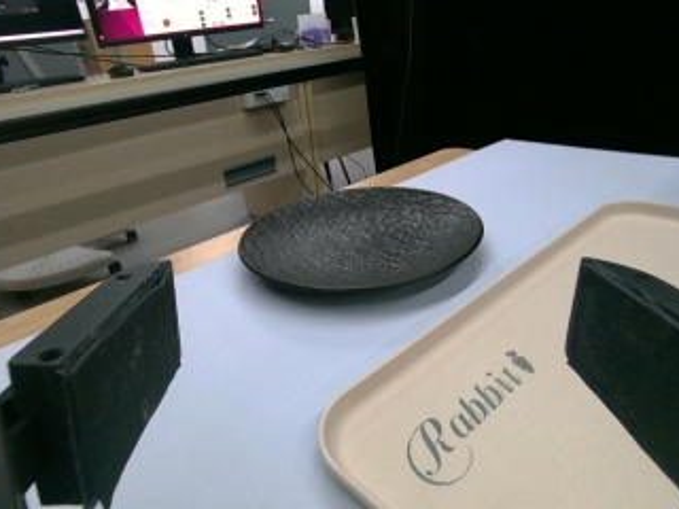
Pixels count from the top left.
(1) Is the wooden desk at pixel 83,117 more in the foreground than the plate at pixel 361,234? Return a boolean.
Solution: False
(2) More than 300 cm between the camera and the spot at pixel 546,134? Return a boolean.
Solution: False
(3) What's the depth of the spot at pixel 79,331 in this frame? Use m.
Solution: Roughly 0.066 m
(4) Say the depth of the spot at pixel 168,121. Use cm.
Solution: Roughly 144.6 cm
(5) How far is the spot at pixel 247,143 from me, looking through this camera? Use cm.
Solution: Roughly 164.9 cm
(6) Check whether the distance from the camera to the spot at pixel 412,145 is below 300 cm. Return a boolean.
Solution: True
